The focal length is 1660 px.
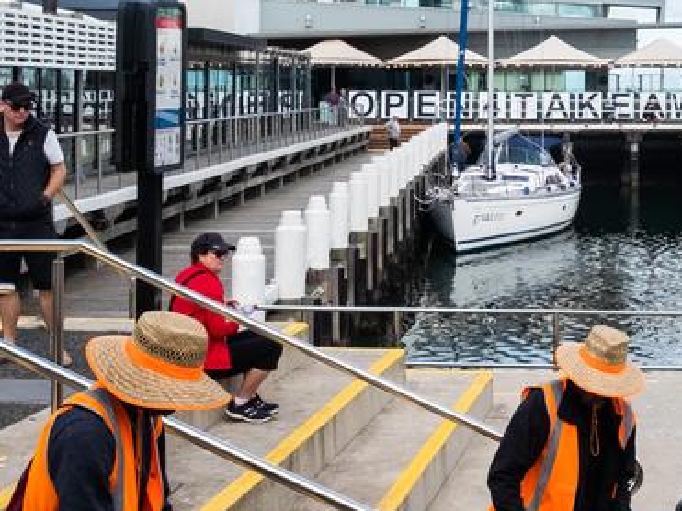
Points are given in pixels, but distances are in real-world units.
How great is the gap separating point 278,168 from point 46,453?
39391 millimetres

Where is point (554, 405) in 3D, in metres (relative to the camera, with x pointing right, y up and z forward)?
(0.80, -0.56, 6.17)

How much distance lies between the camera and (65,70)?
2895 cm

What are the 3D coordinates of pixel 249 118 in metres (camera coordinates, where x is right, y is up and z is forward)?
(-2.23, 3.32, 40.74)

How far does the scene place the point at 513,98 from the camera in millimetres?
72968

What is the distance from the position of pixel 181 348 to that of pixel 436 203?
39.9 meters

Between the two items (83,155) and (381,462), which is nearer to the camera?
(381,462)

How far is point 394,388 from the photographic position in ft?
28.9

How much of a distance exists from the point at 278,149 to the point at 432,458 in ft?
103

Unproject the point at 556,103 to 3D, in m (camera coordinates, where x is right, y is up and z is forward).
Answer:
(9.47, 6.68, 73.18)

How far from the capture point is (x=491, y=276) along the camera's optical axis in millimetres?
41727

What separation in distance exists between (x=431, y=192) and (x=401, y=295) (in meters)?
7.11

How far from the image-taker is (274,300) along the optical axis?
1811 cm

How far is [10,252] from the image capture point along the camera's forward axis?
10.4 m

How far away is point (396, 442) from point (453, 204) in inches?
1300

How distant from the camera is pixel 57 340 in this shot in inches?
317

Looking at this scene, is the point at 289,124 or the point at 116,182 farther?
the point at 289,124

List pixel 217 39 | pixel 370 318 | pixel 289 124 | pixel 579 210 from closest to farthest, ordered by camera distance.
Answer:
pixel 370 318, pixel 217 39, pixel 289 124, pixel 579 210

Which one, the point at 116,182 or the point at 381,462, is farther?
the point at 116,182

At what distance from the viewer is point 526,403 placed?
6178 millimetres

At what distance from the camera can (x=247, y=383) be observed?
1041 cm

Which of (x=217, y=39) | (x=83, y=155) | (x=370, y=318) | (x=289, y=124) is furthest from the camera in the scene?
(x=289, y=124)

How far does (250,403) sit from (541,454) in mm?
4427
